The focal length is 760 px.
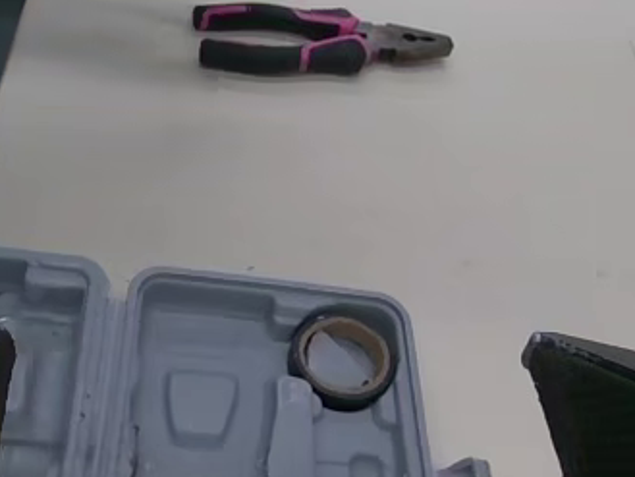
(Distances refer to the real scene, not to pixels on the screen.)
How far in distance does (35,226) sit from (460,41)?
28.6cm

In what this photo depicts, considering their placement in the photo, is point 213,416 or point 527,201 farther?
point 527,201

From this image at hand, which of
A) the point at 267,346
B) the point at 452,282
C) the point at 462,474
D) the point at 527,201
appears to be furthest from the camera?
the point at 527,201

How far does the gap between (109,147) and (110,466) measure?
172 millimetres

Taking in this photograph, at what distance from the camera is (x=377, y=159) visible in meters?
0.404

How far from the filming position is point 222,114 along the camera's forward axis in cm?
40.3

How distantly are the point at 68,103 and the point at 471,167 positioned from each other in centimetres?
21.4

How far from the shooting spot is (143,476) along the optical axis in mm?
265

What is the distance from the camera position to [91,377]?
27.2cm

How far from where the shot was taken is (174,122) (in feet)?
1.286

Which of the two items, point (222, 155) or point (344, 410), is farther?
point (222, 155)

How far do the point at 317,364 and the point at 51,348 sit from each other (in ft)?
0.352

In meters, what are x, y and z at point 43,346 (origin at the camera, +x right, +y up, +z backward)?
(-0.107, -0.042, -0.283)

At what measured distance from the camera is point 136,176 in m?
0.362

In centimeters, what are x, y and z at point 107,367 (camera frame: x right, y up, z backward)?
(-8.1, -5.0, -28.0)

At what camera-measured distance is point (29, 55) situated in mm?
401

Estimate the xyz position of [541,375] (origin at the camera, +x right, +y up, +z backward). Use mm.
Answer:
(29, -18, -102)

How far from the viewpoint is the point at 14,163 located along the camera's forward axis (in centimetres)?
35.2

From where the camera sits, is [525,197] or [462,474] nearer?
[462,474]

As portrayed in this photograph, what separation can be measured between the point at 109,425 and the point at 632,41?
0.430 metres

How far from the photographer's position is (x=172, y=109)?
1.306ft

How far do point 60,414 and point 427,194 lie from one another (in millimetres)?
216

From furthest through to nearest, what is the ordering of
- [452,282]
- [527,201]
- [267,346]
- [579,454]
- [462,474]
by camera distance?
[527,201]
[452,282]
[267,346]
[462,474]
[579,454]
